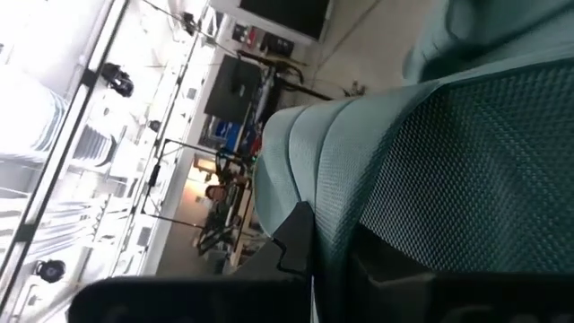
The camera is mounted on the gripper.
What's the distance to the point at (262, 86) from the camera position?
Around 3.165 metres.
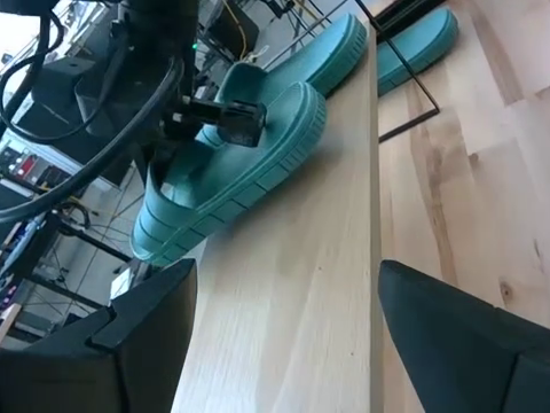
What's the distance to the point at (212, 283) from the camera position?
Around 0.331 metres.
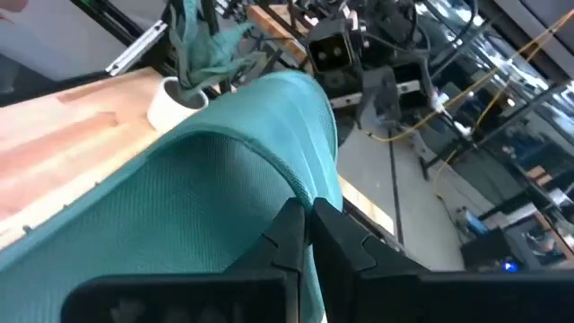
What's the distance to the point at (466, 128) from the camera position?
Around 4.099 metres.
